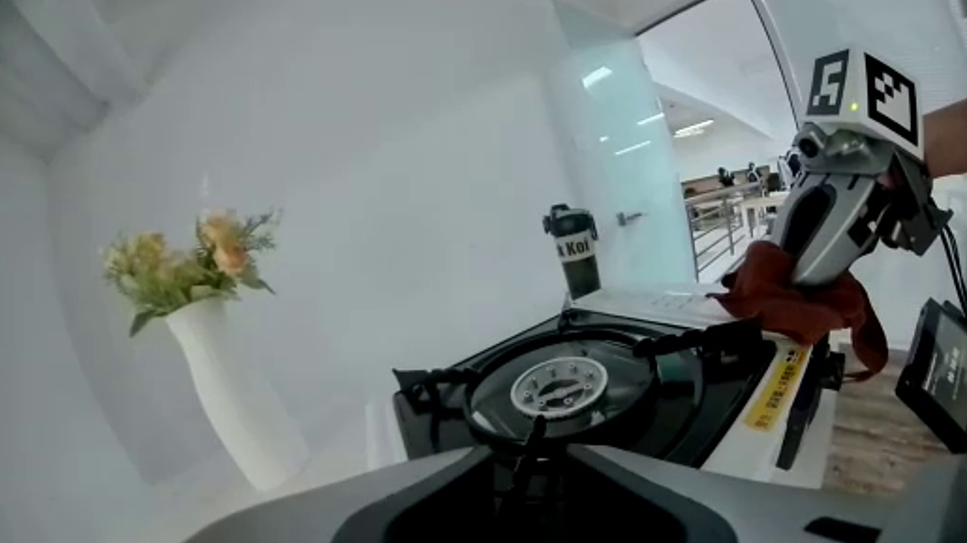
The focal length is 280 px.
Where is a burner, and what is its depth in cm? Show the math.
Location: (560, 380)
Edge pixels: (512, 398), (608, 379)
Span in the image = sqrt((608 - 512)^2 + (398 - 379)^2) = 98 px
Actual span: about 6.6 cm
Distance from the camera = focal length * actual span / span in the image = 280 * 6.6 / 98 = 18.9 cm
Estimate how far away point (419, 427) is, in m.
0.18
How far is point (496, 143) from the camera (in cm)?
109.1
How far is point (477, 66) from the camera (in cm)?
100.0
